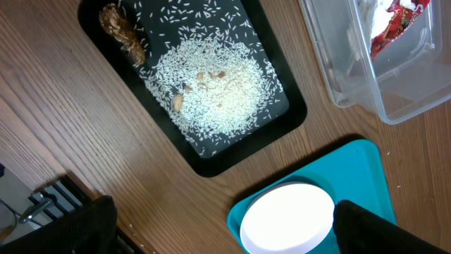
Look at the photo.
In the left-right direction, how far is the white bowl at pixel (289, 217) from the fingers? Answer in a sentence.
The lateral offset of the white bowl at pixel (289, 217) from the gripper fingertips is 12.2 cm right.
Looking through the wrist camera, do I go up or down to face the white bowl at pixel (289, 217) head-on? Answer in a sentence.
In the camera picture, the jaws need to travel toward the white bowl at pixel (289, 217) by going down.
Where's the black tray at pixel (208, 166) relative to the claw, left or right? Answer in a sentence.
Compared with the jaws, the black tray at pixel (208, 166) is off to the left.
Looking at this frame, how far are the fingertips from the teal tray at pixel (347, 173)? Answer in a sentence.
The distance from the fingertips to the teal tray at pixel (347, 173) is 41.2 cm.
